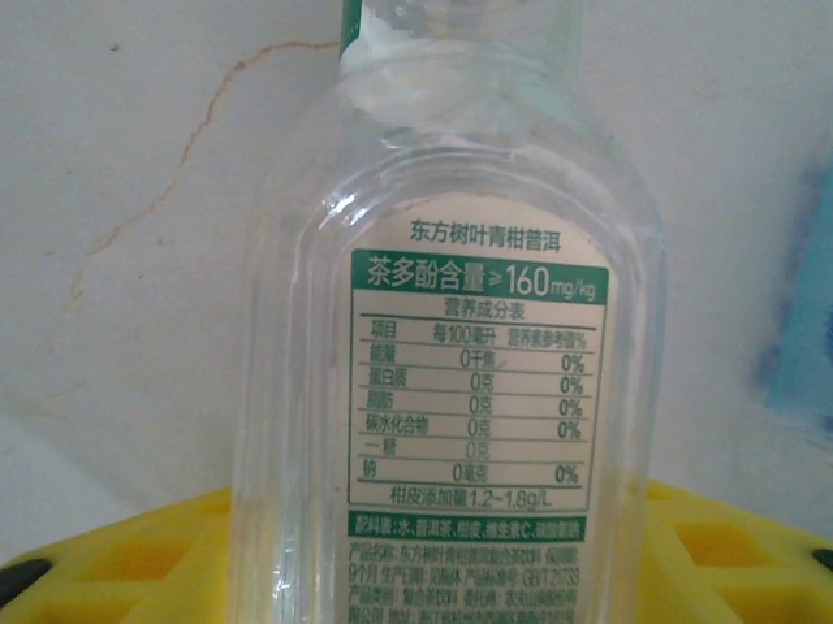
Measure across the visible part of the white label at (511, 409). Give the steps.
Physical size ≈ 3.4 cm
Edges: (344, 408), (604, 411)
Apparent size = √((604 − 344)² + (411 − 408)²) = 260 px
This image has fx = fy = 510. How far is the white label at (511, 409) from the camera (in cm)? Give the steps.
Distance from the camera = focal length × physical size / apparent size = 510 × 3.4 / 260 = 6.7 cm
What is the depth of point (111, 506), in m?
0.11
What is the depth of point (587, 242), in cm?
6.7
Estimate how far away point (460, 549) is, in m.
0.06
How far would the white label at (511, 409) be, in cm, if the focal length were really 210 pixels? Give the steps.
Distance from the camera = focal length × physical size / apparent size = 210 × 3.4 / 260 = 2.7 cm
